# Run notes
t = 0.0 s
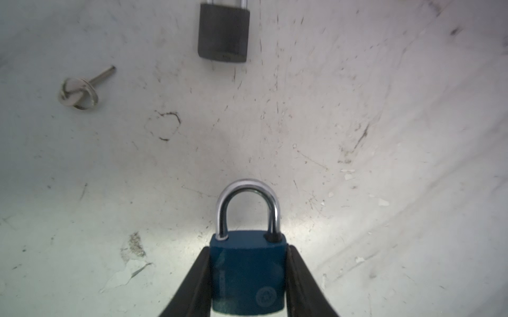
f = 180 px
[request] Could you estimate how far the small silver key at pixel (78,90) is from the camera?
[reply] 11.8 centimeters
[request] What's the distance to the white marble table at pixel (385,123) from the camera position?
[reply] 13.5 centimeters
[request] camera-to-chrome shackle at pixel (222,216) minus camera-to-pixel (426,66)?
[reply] -4.8 centimeters
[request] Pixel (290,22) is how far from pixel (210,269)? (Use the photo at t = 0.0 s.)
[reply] 15.1 centimeters
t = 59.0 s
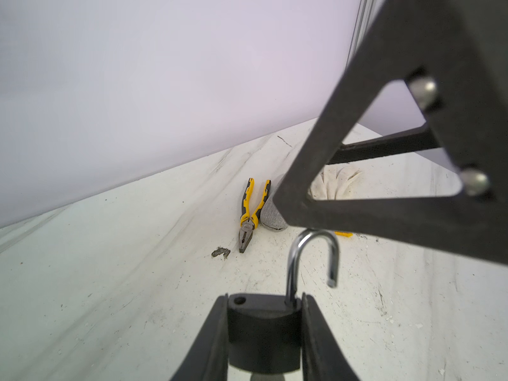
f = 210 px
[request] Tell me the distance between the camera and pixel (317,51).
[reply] 60.8 centimeters
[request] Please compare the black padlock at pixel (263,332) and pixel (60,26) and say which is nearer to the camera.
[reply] the black padlock at pixel (263,332)
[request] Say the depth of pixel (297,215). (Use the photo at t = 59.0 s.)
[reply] 8.9 centimeters
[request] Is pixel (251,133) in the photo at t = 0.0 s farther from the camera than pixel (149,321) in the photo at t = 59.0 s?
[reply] no
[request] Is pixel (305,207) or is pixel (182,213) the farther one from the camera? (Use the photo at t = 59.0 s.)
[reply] pixel (182,213)
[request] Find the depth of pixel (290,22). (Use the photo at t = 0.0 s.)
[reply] 12.5 centimeters
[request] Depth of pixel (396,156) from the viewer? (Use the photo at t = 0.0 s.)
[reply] 13.8 centimeters
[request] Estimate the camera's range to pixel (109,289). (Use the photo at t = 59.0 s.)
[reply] 34.0 centimeters
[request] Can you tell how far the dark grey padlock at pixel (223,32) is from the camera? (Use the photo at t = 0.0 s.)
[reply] 11.3 centimeters
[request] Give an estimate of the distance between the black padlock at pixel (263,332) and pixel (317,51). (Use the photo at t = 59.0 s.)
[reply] 70.2 centimeters
